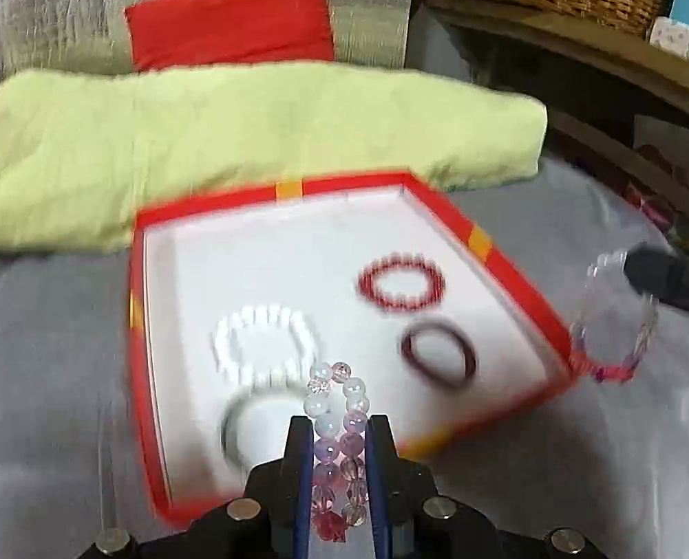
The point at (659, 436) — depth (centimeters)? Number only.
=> 22.3
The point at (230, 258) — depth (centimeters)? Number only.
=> 32.8
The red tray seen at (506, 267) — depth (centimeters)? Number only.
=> 30.7
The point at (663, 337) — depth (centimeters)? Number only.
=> 30.5
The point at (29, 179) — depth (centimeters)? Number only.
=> 28.0
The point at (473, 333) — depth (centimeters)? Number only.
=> 28.1
